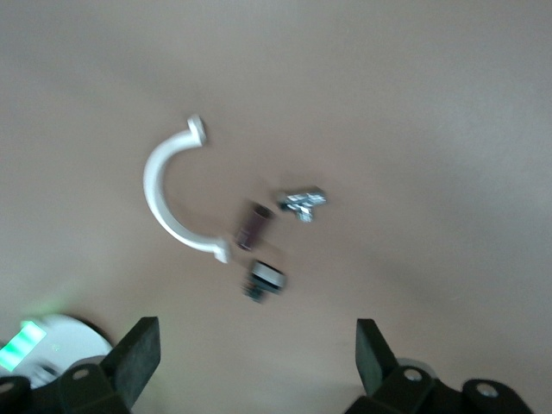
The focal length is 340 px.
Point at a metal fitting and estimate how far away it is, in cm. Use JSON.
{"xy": [301, 202], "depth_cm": 43.6}
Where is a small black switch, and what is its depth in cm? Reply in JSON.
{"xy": [266, 280], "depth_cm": 47.9}
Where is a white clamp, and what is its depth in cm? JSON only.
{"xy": [153, 183], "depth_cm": 45.5}
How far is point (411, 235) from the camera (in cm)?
45.3
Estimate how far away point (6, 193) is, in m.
0.510
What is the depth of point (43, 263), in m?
0.558
